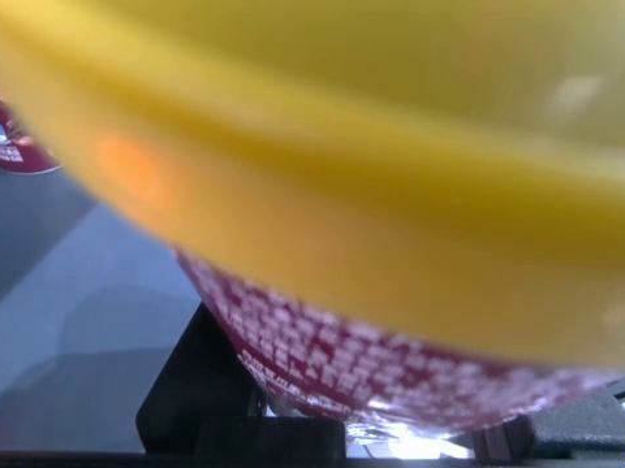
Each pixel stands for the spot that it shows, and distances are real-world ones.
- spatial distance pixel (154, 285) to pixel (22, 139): 5.6 in
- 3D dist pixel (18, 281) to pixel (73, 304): 1.5 in
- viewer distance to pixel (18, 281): 11.0 in
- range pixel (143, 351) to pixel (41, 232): 4.8 in
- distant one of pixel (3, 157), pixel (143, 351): pixel (3, 157)
